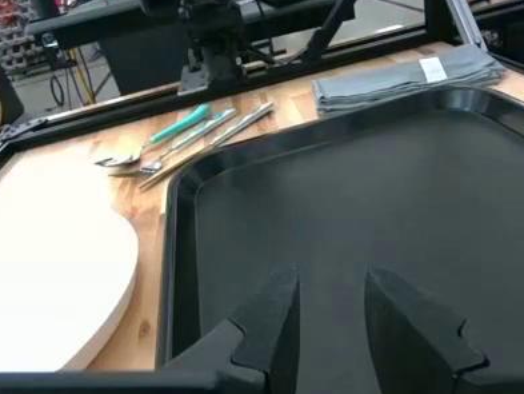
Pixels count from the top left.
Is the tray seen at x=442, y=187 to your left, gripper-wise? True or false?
false

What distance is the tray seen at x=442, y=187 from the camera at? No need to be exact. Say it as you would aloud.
thirty-nine centimetres

